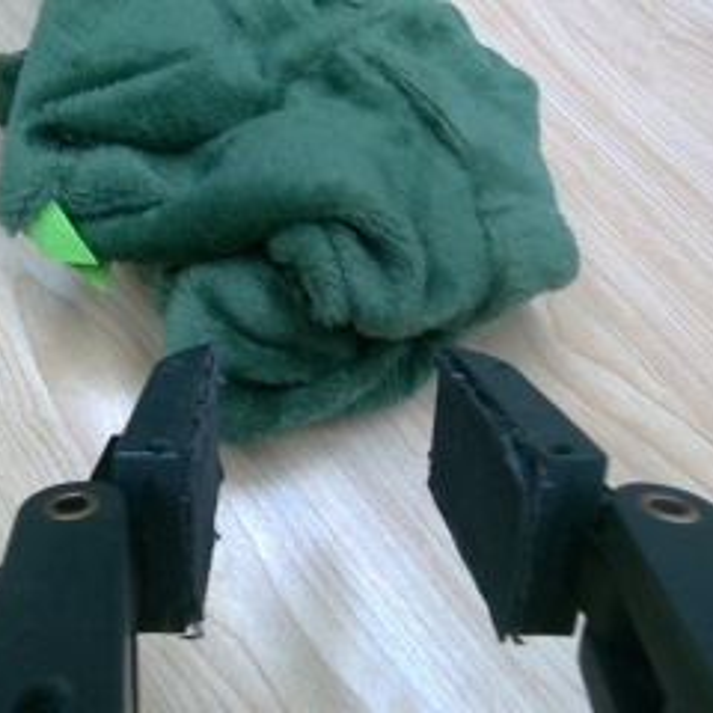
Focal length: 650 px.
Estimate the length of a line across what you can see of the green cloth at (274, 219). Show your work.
Actual size ≈ 13.1 cm
Edges: (1, 219), (562, 219)
Size in pixels = 562 - 1 = 561 px
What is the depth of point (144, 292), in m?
0.18
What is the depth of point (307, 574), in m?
0.15
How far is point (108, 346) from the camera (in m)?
0.18
